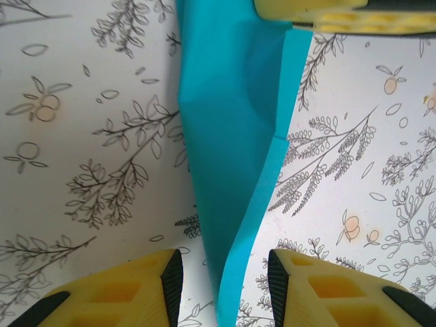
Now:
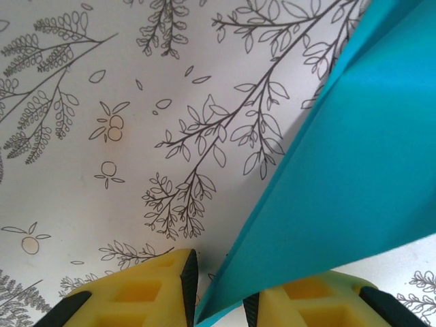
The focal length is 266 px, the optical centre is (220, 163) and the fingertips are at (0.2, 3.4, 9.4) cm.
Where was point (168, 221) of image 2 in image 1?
[94, 209]
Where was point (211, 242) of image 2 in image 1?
[136, 229]
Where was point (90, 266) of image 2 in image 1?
out of view
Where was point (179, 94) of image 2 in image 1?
[127, 89]
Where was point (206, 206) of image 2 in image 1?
[137, 194]
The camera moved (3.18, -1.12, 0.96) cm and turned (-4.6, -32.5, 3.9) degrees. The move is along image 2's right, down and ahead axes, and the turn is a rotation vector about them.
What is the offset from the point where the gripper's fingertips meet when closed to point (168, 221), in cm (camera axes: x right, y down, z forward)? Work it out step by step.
In image 1: (94, 209)
Lens distortion: small
Corrected for the turn = (94, 209) rotated by (4.6, 32.5, -3.9) degrees = (256, 186)
Shift in x = 256 − 168 = 88 px
Pixels from centre = 256 − 220 = 36 px
Depth = (focal length × move right − pixels from centre × move ahead) ÷ shift = (266 × 3.18 − 36 × 0.96) ÷ 88 = (845.88 − 34.56) ÷ 88 = 811.32 ÷ 88 = 9.2 cm
Right of the camera = (x − centre x) × depth ÷ focal length = (168 − 220) × 9.2 ÷ 266 = -1.8 cm
Down from the camera = (y − centre y) × depth ÷ focal length = (221 − 163) × 9.2 ÷ 266 = 2.0 cm
From the fingertips = (right, down, depth) − fingertips = (-1.8, 2.0, 9.2) − (0.2, 3.4, 9.4) = (-2.0, -1.4, -0.2) cm
Between the fingers? maybe
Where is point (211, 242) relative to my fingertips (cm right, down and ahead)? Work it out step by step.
In image 1: (136, 229)
Lens distortion: small
Corrected for the turn = (136, 229) rotated by (4.6, 32.5, -3.9) degrees = (295, 206)
Shift in x = 295 − 211 = 84 px
Pixels from centre = 295 − 220 = 75 px
Depth = (focal length × move right − pixels from centre × move ahead) ÷ shift = (266 × 3.18 − 75 × 0.96) ÷ 84 = (845.88 − 72) ÷ 84 = 773.88 ÷ 84 = 9.2 cm
Right of the camera = (x − centre x) × depth ÷ focal length = (211 − 220) × 9.2 ÷ 266 = -0.3 cm
Down from the camera = (y − centre y) × depth ÷ focal length = (242 − 163) × 9.2 ÷ 266 = 2.7 cm
From the fingertips = (right, down, depth) − fingertips = (-0.3, 2.7, 9.2) − (0.2, 3.4, 9.4) = (-0.5, -0.7, -0.2) cm
Between the fingers? yes
